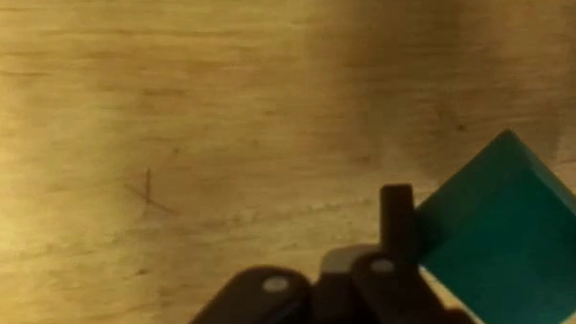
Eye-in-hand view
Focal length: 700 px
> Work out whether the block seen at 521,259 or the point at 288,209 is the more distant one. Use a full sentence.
As for the block seen at 521,259 and the point at 288,209, the farther away is the point at 288,209.
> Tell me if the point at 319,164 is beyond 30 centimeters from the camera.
no
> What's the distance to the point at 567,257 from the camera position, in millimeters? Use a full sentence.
From the viewpoint of this photo, the point at 567,257 is 141 millimeters away.
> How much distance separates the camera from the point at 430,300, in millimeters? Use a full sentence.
The depth of the point at 430,300 is 112 millimeters.
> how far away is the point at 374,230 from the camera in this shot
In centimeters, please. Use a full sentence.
From where the picture was taken, the point at 374,230 is about 20.2 centimeters away.
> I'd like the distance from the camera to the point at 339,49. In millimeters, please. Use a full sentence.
Measured from the camera, the point at 339,49 is 184 millimeters away.
